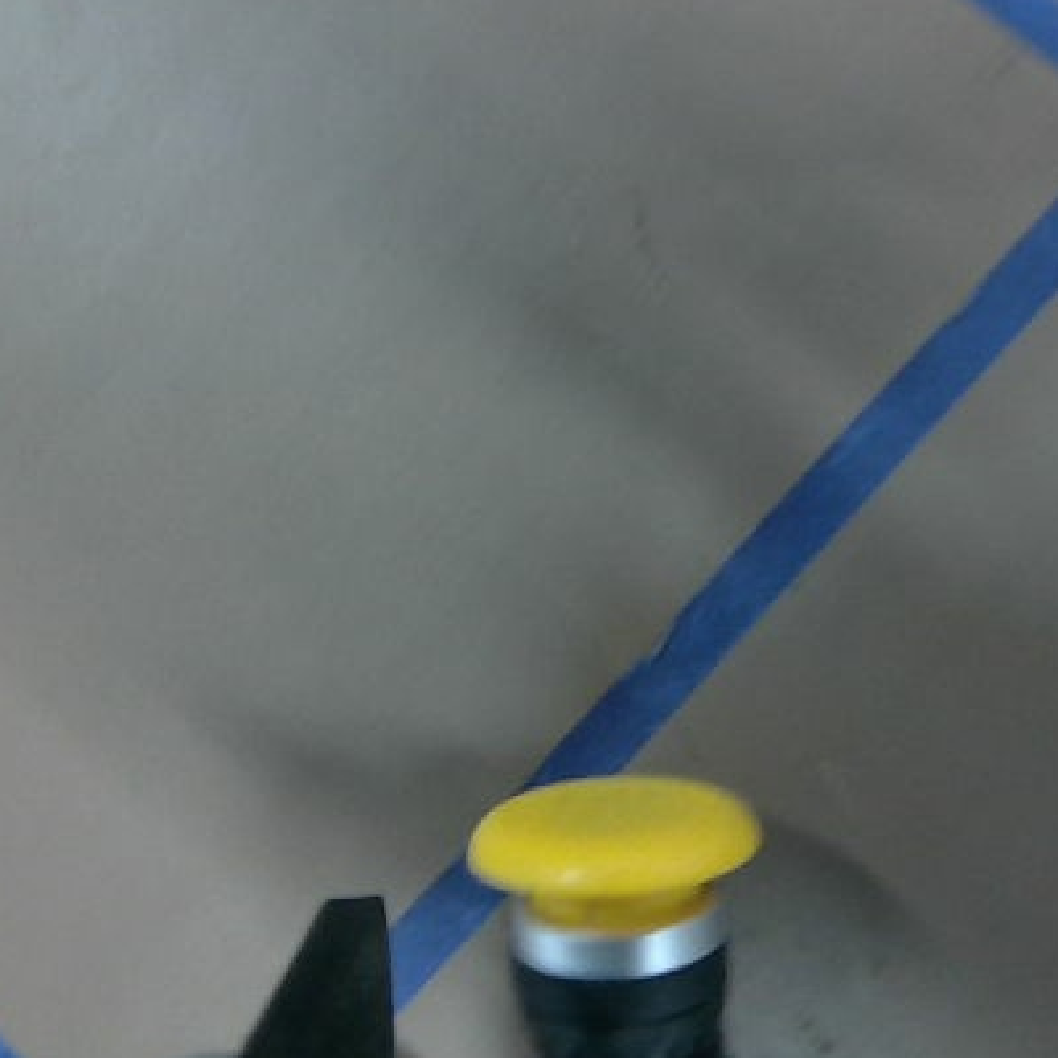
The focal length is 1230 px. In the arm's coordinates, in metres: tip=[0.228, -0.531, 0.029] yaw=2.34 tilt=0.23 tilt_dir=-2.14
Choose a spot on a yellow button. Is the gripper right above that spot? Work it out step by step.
Yellow button: pixel (612, 853)
Spot straight below the gripper: (751, 870)
Offset right in the picture: about -0.018 m
Offset up in the picture: about 0.010 m
Picture right, in the arm's axes = (cos(yaw), sin(yaw)) = (cos(2.34), sin(2.34)) = (-0.696, 0.718)
Picture up, in the arm's axes = (-sin(yaw), cos(yaw)) = (-0.718, -0.696)
Move = offset right * picture right + offset up * picture up = -0.018 * (-0.696, 0.718) + 0.010 * (-0.718, -0.696) = (0.005, -0.020) m
Target = tip + move = (0.228, -0.531) + (0.005, -0.020) = (0.233, -0.551) m
Length of the move = sqrt(0.005^2 + (-0.020)^2) = 0.021 m
Lined up (within 0.02 m)? 0.021 >= 0.02, so no
